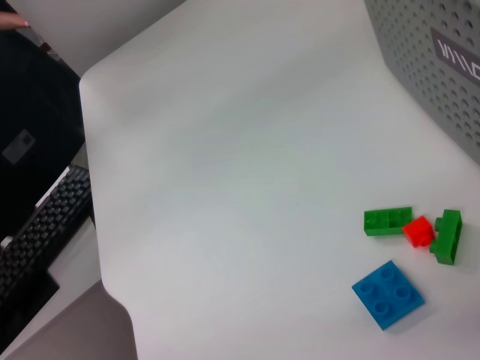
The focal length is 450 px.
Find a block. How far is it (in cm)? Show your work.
Pixel: (388, 295)
Edge pixels: (373, 272), (404, 316)
Span in the image = sqrt((404 - 373)^2 + (316 - 272)^2) = 54 px
True span: about 3.3 cm
Depth = focal length * true span / span in the image = 450 * 3.3 / 54 = 27.5 cm
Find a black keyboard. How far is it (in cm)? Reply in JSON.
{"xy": [38, 232], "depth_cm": 80.2}
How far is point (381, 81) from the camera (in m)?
0.394
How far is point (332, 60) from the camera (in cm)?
43.8
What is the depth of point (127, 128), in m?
0.538
